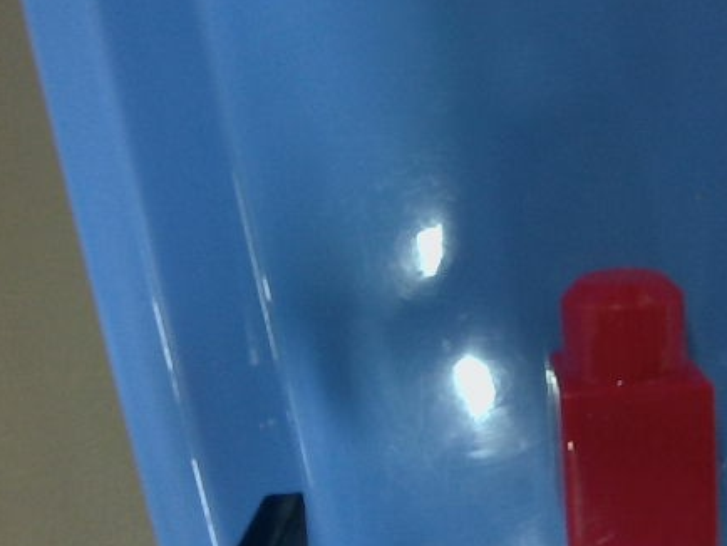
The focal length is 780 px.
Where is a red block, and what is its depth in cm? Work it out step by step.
Location: (635, 401)
Edge pixels: (561, 424), (712, 411)
Apparent size = √((712 - 561)² + (424 - 411)²) = 152 px
Actual size ≈ 3.1 cm
Distance = focal length · actual size / apparent size = 780 · 3.1 / 152 = 15.9 cm
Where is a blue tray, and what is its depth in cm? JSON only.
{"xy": [382, 82], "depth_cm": 17.9}
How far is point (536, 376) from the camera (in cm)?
18.8
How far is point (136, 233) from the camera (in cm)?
15.4
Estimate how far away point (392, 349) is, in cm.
18.7
